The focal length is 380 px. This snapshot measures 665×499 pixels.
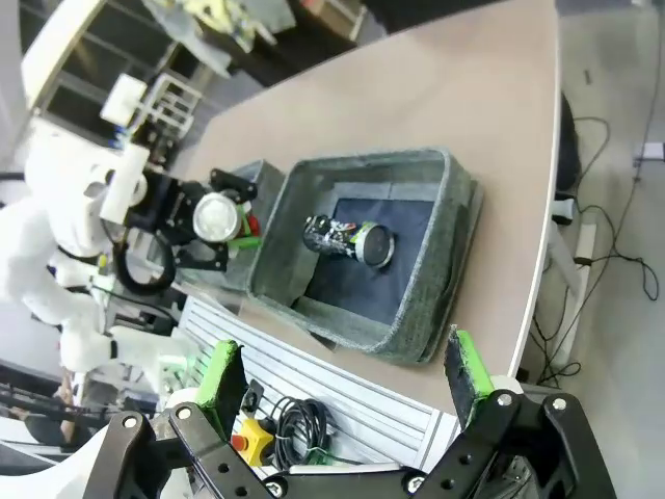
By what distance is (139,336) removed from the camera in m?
1.02

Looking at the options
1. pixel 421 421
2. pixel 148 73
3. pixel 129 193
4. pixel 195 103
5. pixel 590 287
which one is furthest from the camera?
pixel 195 103

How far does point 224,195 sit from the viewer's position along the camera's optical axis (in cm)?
41.8

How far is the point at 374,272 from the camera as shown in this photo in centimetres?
48.1

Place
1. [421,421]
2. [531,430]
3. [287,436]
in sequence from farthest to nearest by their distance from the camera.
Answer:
[287,436]
[421,421]
[531,430]

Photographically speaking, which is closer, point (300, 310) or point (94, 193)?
point (94, 193)

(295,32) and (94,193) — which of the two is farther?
(295,32)

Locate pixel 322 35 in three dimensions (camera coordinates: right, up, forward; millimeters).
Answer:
(-41, 839, 1265)

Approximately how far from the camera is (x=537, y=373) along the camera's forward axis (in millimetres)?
1012

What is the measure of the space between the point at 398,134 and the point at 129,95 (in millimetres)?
6051

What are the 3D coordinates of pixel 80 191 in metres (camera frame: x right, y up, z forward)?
(-0.283, 0.073, 0.353)

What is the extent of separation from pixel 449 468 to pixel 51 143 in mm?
554

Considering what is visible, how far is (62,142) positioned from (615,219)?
143.3cm

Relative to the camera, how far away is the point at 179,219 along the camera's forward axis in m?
0.40

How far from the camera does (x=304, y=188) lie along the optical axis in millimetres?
578

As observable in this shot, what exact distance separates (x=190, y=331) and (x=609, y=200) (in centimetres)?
147.2

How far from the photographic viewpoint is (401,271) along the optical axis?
1.476 feet

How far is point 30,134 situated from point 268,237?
589.0 centimetres

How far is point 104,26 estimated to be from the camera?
389.5 centimetres

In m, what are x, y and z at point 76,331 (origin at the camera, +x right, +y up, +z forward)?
(-0.700, -0.202, 0.849)

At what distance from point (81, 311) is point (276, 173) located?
2.285ft

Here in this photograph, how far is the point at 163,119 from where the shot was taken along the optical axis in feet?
18.70

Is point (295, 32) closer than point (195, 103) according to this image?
Yes
